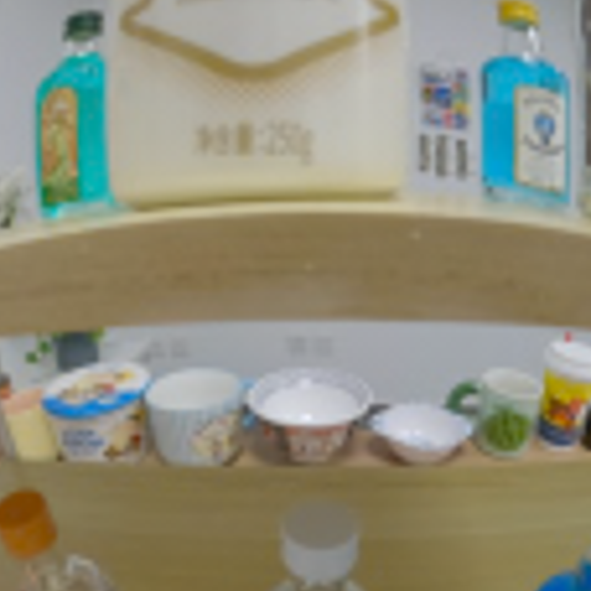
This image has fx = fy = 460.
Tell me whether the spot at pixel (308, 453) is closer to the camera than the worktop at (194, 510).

No.

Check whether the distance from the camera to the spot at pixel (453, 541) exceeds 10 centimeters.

Yes.

